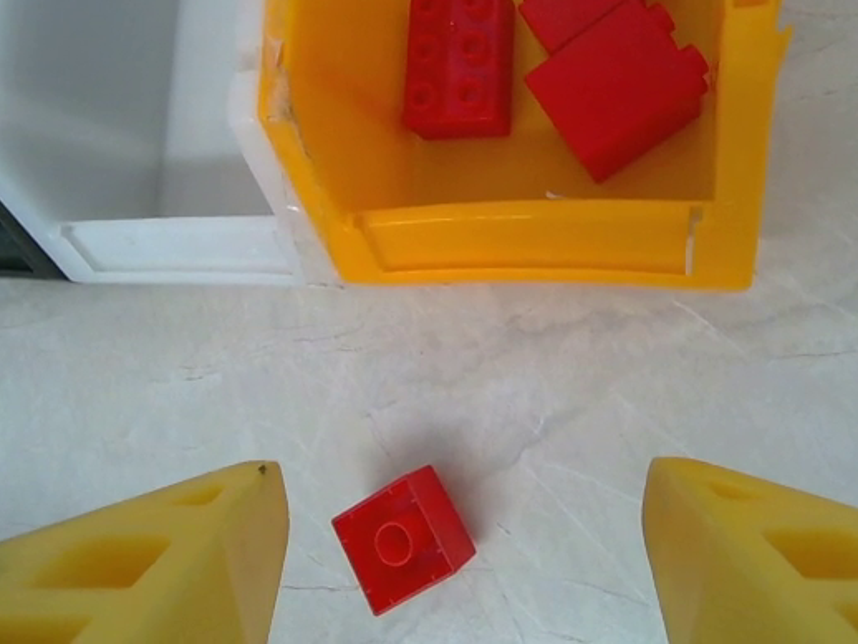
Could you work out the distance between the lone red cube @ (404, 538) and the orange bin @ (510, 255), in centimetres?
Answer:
That's roughly 9.4 centimetres.
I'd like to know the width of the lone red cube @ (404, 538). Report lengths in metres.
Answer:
That'd be about 0.036 metres.
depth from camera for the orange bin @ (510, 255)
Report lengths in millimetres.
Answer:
Roughly 185 millimetres.
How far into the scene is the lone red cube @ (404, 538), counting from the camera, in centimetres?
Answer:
Close to 19.9 centimetres.
